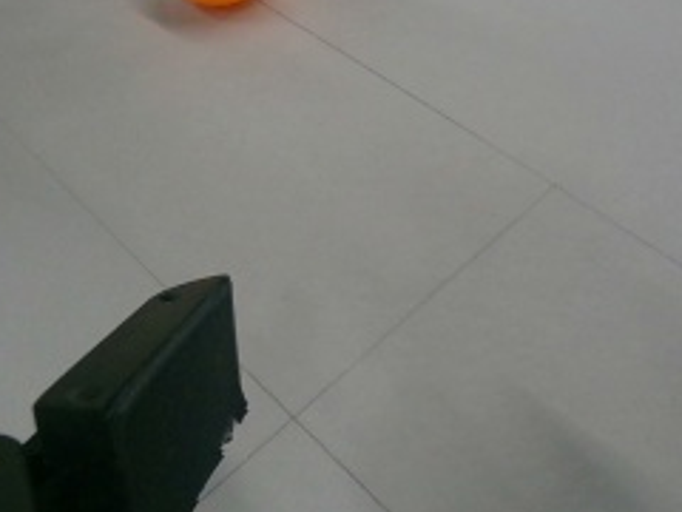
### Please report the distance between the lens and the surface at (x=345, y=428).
0.128 m

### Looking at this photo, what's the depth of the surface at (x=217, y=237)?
0.162 m

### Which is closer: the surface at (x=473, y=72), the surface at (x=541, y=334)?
the surface at (x=541, y=334)

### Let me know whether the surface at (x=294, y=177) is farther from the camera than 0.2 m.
no

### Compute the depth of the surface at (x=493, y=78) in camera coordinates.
0.191 m

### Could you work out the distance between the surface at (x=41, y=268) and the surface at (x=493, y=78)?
0.138 m

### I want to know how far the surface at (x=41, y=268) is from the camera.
0.160 m

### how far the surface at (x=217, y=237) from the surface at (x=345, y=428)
0.061 m

